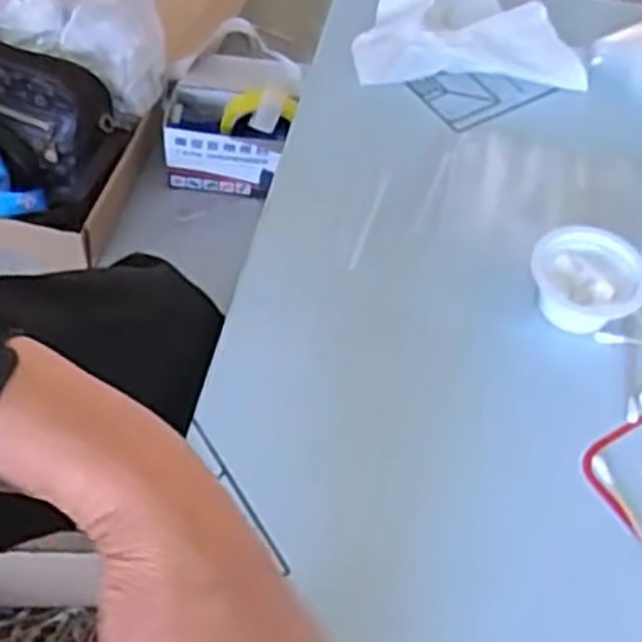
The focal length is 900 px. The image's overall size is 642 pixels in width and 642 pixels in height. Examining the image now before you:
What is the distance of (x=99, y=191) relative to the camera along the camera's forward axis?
102.3 centimetres

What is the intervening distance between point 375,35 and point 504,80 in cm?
8.3

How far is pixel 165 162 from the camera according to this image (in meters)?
1.079

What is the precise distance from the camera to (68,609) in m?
0.773

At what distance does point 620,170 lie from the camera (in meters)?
0.515

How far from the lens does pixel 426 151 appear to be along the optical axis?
0.516m

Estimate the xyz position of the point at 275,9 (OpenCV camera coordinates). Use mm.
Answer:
(-71, -485, 1370)

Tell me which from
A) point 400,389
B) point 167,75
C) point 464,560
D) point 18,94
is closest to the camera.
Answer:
point 464,560

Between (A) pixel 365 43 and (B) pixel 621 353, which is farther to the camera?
(A) pixel 365 43

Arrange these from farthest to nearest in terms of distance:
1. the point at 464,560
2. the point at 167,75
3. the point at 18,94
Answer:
the point at 167,75 > the point at 18,94 > the point at 464,560

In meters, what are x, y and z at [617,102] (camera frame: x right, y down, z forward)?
(0.177, -0.132, 0.548)

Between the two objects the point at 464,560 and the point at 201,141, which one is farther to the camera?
the point at 201,141

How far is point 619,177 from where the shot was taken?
0.513 metres

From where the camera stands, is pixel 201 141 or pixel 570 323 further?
pixel 201 141

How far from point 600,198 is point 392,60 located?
0.151 m

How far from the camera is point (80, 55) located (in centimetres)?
99.9

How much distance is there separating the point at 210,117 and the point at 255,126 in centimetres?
7.8

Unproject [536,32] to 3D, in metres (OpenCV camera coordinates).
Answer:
(0.130, -0.175, 0.547)

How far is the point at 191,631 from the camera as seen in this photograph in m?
0.257

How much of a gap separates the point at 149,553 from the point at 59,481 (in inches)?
1.42

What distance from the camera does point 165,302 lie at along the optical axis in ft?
1.473

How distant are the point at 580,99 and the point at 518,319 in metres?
0.178

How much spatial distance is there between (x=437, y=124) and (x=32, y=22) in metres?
0.667
